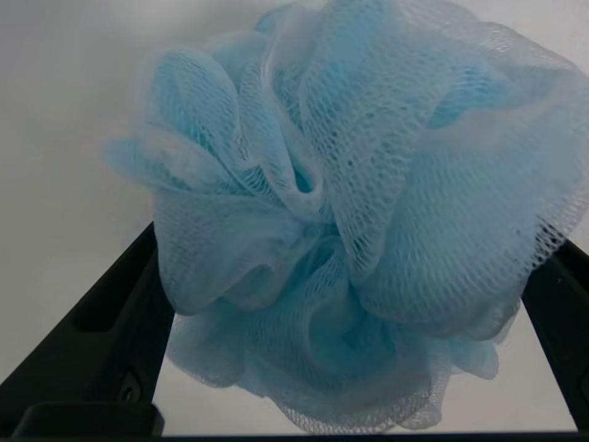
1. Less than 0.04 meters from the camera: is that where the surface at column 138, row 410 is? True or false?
false
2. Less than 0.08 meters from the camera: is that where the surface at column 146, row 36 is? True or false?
false
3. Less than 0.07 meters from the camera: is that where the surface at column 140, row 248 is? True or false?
false
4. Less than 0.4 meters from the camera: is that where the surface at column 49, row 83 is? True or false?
true
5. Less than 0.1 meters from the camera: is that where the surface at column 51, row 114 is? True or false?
false
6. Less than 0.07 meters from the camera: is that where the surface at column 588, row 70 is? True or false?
false
